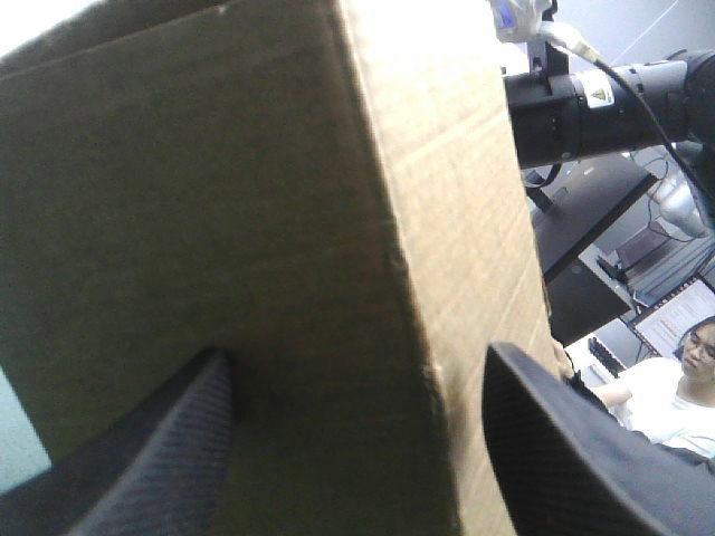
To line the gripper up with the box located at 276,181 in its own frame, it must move forty-six millimetres up.
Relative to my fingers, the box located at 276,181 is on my left.
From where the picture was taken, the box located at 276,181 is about one hundred one millimetres away.
